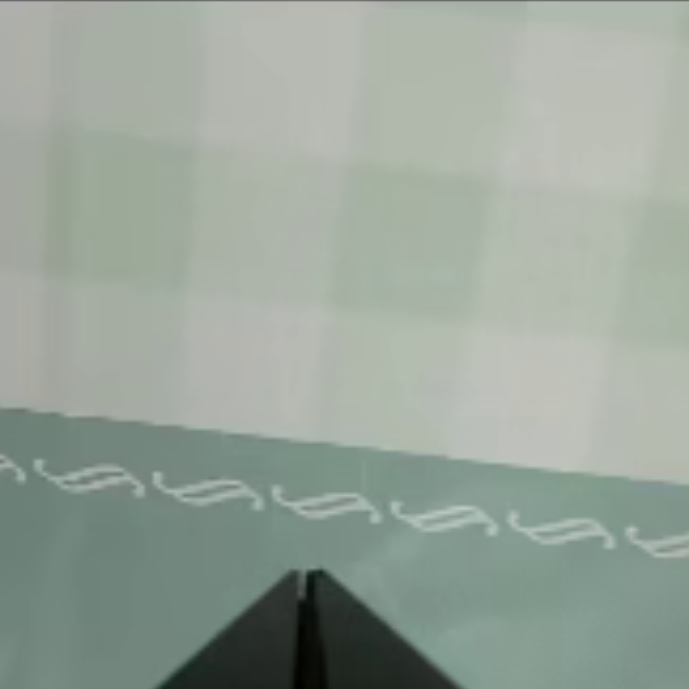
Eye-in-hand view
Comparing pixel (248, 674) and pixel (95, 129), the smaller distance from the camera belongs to pixel (248, 674).
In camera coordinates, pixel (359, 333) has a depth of 30.2 cm.
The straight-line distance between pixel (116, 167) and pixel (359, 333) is 8.7 cm.
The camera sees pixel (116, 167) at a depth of 28.6 cm.
